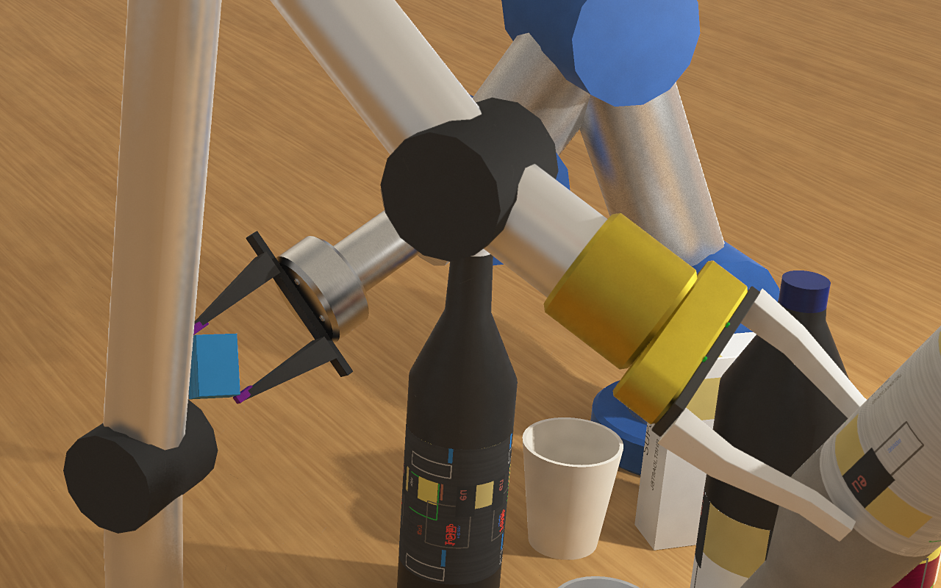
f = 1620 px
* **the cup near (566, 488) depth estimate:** 123 centimetres
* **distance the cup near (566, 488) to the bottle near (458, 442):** 15 centimetres
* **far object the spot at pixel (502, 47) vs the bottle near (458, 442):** the spot at pixel (502, 47)
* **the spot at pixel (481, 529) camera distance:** 115 centimetres
